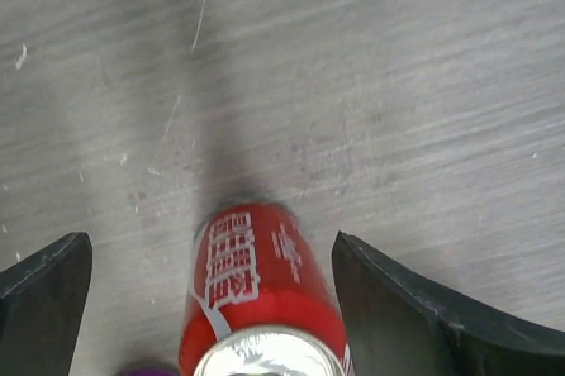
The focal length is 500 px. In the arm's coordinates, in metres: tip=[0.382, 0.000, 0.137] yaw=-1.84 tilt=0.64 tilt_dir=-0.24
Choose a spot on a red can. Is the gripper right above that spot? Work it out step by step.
Red can: at (265, 343)
Going straight down, the gripper lands at: (218, 165)
Error right in the picture ≈ 0.018 m
Error up in the picture ≈ -0.038 m
Picture right, in the arm's axes = (cos(yaw), sin(yaw)) = (cos(-1.84), sin(-1.84)) = (-0.266, -0.964)
Picture up, in the arm's axes = (-sin(yaw), cos(yaw)) = (0.964, -0.266)
Move = error right × picture right + error up × picture up = 0.018 × (-0.266, -0.964) + (-0.038) × (0.964, -0.266) = (-0.041, -0.007) m
Goal = tip + move = (0.382, 0.000) + (-0.041, -0.007) = (0.341, -0.007) m
Distance to move = √((-0.041)² + (-0.007)²) = 0.042 m
Lined up (within 0.02 m)? 0.042 ≥ 0.02, so no
